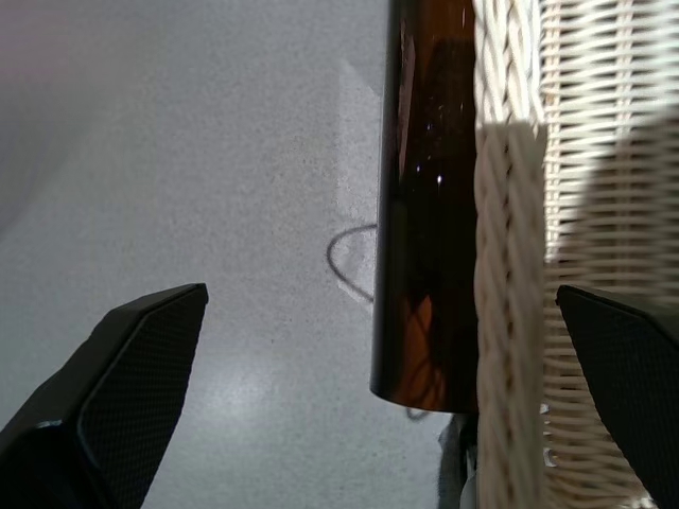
* **camera-nearest of the spot at (x=210, y=138) and the spot at (x=643, y=337):** The spot at (x=643, y=337)
* **the spot at (x=66, y=70) or the spot at (x=493, y=134) in front:** The spot at (x=493, y=134)
* **depth of the spot at (x=272, y=228):** 555 mm
* **larger camera distance the spot at (x=348, y=118) or the spot at (x=88, y=23):** The spot at (x=88, y=23)
